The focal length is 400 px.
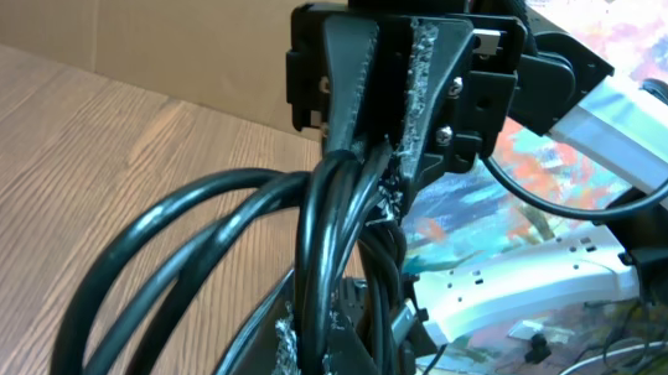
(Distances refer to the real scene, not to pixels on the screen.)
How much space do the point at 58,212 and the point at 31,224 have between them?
3.6 centimetres

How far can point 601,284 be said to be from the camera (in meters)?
0.38

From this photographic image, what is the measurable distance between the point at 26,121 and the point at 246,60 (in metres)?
0.41

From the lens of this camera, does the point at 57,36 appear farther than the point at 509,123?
No

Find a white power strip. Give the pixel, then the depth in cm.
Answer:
(538, 287), 39.7 cm

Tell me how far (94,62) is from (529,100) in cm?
85.4

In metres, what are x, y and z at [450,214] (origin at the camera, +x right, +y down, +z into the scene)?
(0.325, 0.076, 1.149)

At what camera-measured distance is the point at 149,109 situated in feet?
2.61

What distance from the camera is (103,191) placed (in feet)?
1.96

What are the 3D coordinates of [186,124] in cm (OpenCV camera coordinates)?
(-30.2, -13.0, 80.8)

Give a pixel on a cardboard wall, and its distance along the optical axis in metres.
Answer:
(166,15), 0.754 metres

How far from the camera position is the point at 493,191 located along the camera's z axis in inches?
43.24

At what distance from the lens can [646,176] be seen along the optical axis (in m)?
0.31

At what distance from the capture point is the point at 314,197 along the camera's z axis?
97mm

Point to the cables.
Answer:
(334, 238)

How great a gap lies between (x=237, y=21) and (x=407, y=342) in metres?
0.65

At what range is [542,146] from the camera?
1020 millimetres

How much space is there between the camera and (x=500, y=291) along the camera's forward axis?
0.41 m

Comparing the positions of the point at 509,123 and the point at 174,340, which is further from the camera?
the point at 509,123

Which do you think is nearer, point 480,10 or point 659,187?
point 480,10
